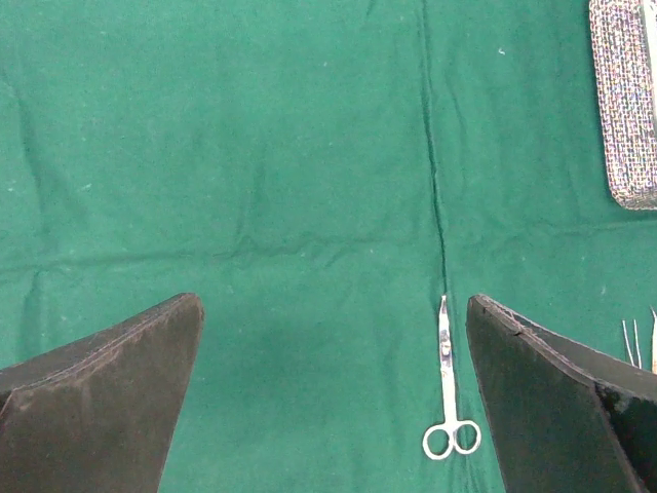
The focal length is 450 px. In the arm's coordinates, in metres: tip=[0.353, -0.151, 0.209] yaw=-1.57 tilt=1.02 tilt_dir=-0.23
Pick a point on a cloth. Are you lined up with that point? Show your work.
Cloth: pixel (215, 149)
Spot straight below the gripper: (252, 296)
Gap right in the image ~ -0.031 m
Gap up in the image ~ 0.108 m
Image right, in the arm's axes = (cos(yaw), sin(yaw)) = (cos(-1.57), sin(-1.57)) = (0.001, -1.000)
Image up, in the arm's axes = (-sin(yaw), cos(yaw)) = (1.000, 0.001)
Move = gap right * image right + gap up * image up = -0.031 * (0.001, -1.000) + 0.108 * (1.000, 0.001) = (0.108, 0.031) m
Target = tip + move = (0.353, -0.151) + (0.108, 0.031) = (0.461, -0.120) m
Distance to move = sqrt(0.108**2 + 0.031**2) = 0.112 m
Lined up (within 0.02 m)? 0.112 >= 0.02, so no
